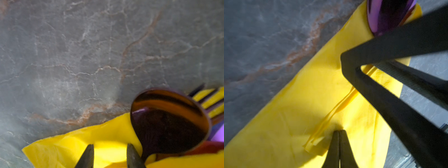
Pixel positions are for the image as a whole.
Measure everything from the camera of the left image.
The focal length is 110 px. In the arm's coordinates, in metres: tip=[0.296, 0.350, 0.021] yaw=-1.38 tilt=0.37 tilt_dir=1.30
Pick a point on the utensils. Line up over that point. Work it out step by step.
Utensils: pixel (174, 121)
Going straight down, the gripper lands at: (110, 146)
Gap right in the image ~ 0.044 m
Gap up in the image ~ 0.033 m
Image right, in the arm's axes = (cos(yaw), sin(yaw)) = (cos(-1.38), sin(-1.38)) = (0.190, -0.982)
Image up, in the arm's axes = (-sin(yaw), cos(yaw)) = (0.982, 0.190)
Move = gap right * image right + gap up * image up = 0.044 * (0.190, -0.982) + 0.033 * (0.982, 0.190) = (0.041, -0.037) m
New position = tip + move = (0.296, 0.350) + (0.041, -0.037) = (0.337, 0.313) m
Distance to move = sqrt(0.041**2 + (-0.037)**2) = 0.055 m
Lined up to begin with (within 0.02 m)? 0.055 >= 0.02, so no
